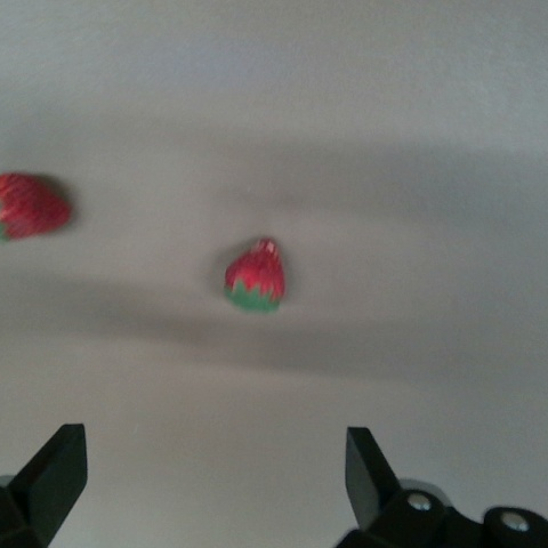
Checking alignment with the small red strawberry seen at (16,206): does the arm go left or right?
left
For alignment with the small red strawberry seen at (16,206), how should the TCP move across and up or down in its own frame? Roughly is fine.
left: 0.09 m, up: 0.09 m
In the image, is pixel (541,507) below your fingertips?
yes
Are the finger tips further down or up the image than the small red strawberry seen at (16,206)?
down
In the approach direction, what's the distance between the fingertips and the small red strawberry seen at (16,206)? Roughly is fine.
0.04 m
